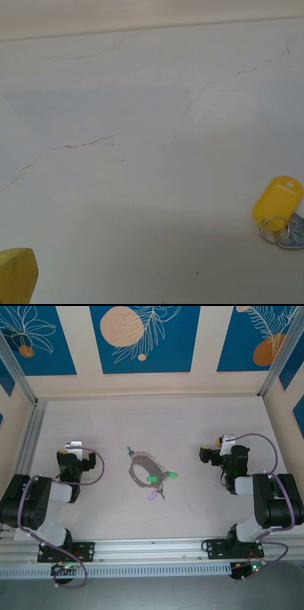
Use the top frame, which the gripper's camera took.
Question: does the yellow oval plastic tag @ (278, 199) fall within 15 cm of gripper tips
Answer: Yes

